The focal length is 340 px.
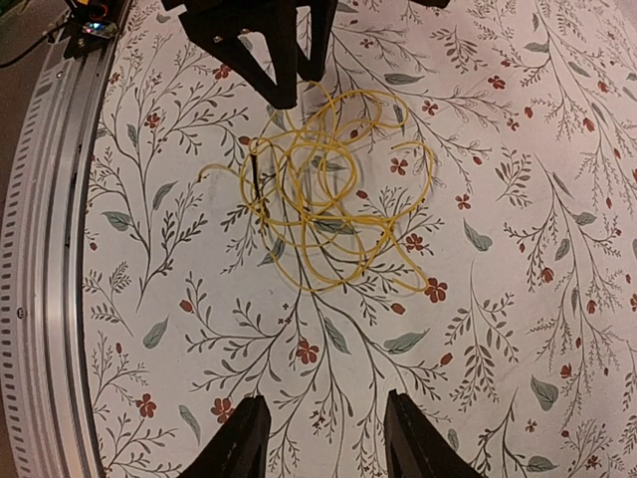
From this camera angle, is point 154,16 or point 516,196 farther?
point 154,16

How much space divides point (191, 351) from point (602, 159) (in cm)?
38.7

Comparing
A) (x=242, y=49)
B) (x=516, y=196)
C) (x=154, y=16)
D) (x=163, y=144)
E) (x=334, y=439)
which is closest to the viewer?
(x=242, y=49)

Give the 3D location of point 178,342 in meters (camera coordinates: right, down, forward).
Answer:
(-0.101, 0.075, 0.221)

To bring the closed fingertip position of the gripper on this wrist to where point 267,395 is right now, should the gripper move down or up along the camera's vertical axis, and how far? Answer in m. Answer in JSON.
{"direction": "down", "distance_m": 0.054}

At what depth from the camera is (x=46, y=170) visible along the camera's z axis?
0.865 feet

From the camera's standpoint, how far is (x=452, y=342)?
21.1cm

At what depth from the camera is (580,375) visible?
196 millimetres

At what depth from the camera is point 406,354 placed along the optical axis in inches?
8.33

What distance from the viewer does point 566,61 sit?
0.865 feet

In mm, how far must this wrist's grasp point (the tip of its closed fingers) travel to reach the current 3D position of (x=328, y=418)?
130

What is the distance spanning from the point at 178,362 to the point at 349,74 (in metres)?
0.265

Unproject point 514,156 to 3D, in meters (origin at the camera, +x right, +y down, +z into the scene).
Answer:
(0.158, -0.065, 0.240)

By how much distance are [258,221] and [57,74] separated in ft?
1.120

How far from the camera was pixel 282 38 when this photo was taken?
159 millimetres

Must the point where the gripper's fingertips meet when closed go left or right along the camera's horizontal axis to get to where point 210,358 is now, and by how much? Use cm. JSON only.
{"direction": "left", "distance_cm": 7.7}

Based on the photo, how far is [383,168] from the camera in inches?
9.55

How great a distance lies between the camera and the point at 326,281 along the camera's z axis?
225mm

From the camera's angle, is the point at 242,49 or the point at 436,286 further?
the point at 436,286

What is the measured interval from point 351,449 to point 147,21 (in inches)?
18.24

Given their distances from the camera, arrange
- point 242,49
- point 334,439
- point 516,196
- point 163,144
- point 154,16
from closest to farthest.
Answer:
point 242,49, point 334,439, point 516,196, point 163,144, point 154,16

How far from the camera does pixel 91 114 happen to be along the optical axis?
0.277 meters

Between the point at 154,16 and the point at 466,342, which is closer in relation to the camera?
the point at 466,342

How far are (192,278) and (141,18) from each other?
322 mm

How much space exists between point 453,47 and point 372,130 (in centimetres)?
13.1

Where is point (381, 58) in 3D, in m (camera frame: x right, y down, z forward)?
(0.055, -0.158, 0.268)

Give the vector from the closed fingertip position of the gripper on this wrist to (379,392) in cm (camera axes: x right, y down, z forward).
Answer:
(3.8, 5.1, 11.3)
